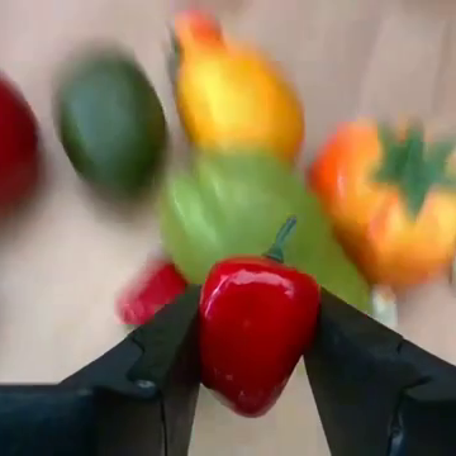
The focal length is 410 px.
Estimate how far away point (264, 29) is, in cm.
27.7
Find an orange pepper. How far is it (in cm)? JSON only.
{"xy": [394, 189], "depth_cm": 17.3}
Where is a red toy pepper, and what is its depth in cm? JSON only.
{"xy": [259, 304], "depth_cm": 8.2}
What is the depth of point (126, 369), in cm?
6.3
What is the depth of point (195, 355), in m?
0.09
